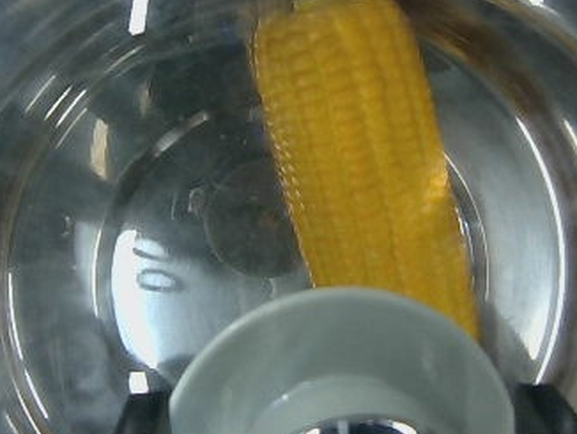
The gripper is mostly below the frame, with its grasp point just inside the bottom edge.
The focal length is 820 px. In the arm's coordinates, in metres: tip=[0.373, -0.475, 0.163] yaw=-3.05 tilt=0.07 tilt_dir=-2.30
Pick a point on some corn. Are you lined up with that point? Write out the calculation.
Corn: at (338, 71)
Spot straight below the gripper: (340, 422)
Gap right in the picture: about 0.008 m
Gap up in the picture: about 0.069 m
Picture right, in the arm's axes = (cos(yaw), sin(yaw)) = (cos(-3.05), sin(-3.05)) = (-0.996, -0.091)
Picture up, in the arm's axes = (-sin(yaw), cos(yaw)) = (0.091, -0.996)
Move = gap right * picture right + gap up * picture up = 0.008 * (-0.996, -0.091) + 0.069 * (0.091, -0.996) = (-0.002, -0.069) m
New position = tip + move = (0.373, -0.475) + (-0.002, -0.069) = (0.371, -0.544) m
Distance to move = sqrt((-0.002)^2 + (-0.069)^2) = 0.069 m
Lined up (within 0.02 m)? 0.069 >= 0.02, so no
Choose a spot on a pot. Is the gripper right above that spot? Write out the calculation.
Pot: at (45, 209)
Spot straight below the gripper: (340, 422)
Gap right in the picture: about -0.077 m
Gap up in the picture: about 0.030 m
Picture right, in the arm's axes = (cos(yaw), sin(yaw)) = (cos(-3.05), sin(-3.05)) = (-0.996, -0.091)
Picture up, in the arm's axes = (-sin(yaw), cos(yaw)) = (0.091, -0.996)
Move = gap right * picture right + gap up * picture up = -0.077 * (-0.996, -0.091) + 0.030 * (0.091, -0.996) = (0.079, -0.023) m
New position = tip + move = (0.373, -0.475) + (0.079, -0.023) = (0.452, -0.498) m
Distance to move = sqrt(0.079^2 + (-0.023)^2) = 0.082 m
Lined up (within 0.02 m)? 0.082 >= 0.02, so no
